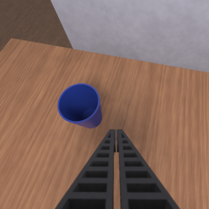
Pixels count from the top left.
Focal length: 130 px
| fingertips to the cup (cm) | 18.9 |
